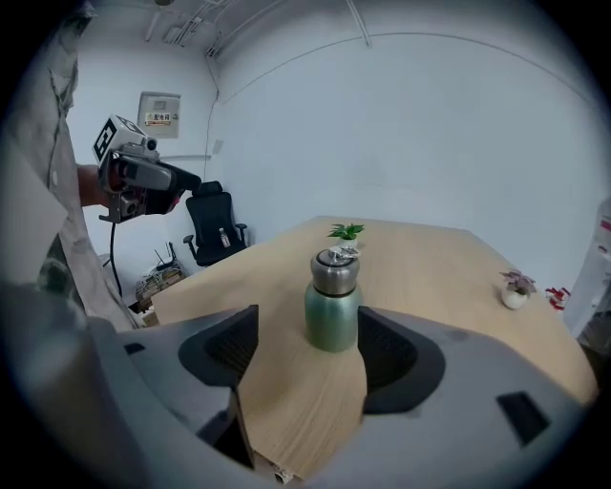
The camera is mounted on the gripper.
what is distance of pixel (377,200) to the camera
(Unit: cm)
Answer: 87.2 cm
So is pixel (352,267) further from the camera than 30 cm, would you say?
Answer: no
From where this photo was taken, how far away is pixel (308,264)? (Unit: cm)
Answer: 41.3 cm
